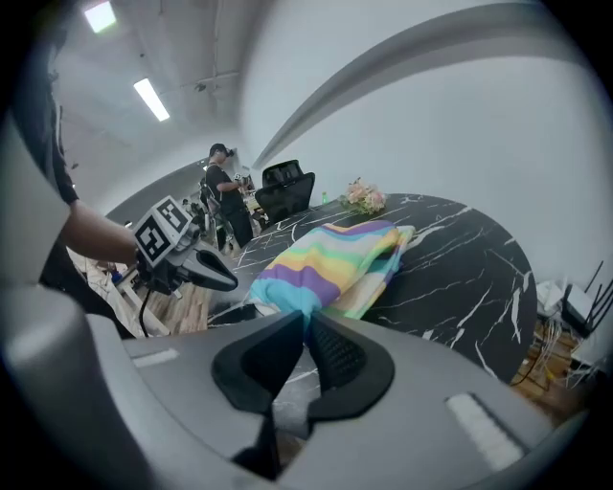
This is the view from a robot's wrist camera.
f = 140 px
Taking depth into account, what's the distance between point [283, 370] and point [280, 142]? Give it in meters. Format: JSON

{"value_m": 2.356}

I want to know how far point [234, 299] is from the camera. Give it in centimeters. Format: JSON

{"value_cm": 26.3}

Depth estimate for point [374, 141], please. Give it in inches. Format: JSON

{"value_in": 30.9}

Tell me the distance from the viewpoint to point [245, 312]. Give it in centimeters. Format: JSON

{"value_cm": 22.7}

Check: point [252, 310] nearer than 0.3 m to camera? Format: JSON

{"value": true}

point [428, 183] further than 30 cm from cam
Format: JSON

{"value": true}

